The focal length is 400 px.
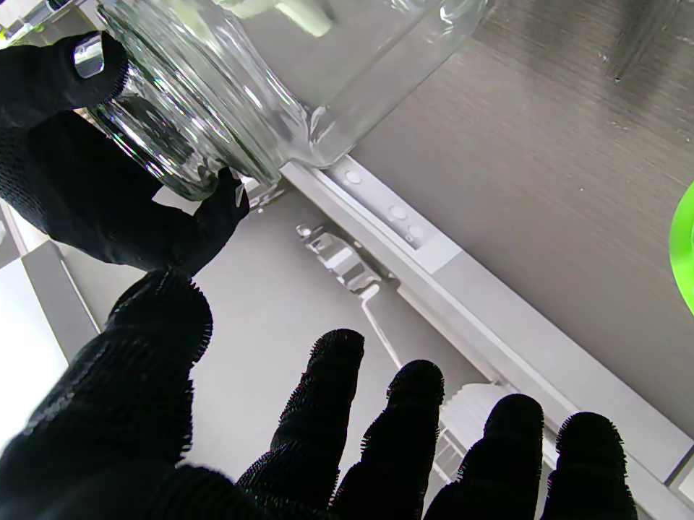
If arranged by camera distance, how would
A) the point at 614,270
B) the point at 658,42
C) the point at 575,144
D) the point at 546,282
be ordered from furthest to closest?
the point at 546,282 → the point at 614,270 → the point at 575,144 → the point at 658,42

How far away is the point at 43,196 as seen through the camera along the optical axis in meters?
0.19

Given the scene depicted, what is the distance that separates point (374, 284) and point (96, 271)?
1.327ft

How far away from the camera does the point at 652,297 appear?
0.873 ft

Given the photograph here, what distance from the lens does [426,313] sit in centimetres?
48.6

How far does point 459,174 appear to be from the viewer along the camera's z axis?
1.213 feet

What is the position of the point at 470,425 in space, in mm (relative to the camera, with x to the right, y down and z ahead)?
(132, 177, 411)

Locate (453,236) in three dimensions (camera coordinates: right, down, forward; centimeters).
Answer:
(14.0, -3.0, 51.3)

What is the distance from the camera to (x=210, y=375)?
0.49 meters

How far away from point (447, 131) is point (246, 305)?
33.8 cm

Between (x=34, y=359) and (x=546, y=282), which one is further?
(x=34, y=359)

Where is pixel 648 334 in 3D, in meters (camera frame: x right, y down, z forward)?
(0.241, 0.060, 0.303)

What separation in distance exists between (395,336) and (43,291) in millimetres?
501

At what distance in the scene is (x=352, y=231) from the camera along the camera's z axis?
556mm

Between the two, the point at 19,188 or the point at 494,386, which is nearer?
the point at 19,188

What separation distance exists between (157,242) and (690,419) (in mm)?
469

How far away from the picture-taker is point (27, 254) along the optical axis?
1.999ft

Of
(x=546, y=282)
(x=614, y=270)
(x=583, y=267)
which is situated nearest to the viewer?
(x=614, y=270)

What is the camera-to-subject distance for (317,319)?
50.4 cm

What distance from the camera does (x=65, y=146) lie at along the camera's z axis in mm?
195

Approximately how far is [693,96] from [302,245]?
1.505ft

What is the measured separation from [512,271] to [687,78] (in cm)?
30.3

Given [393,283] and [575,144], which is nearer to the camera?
[575,144]
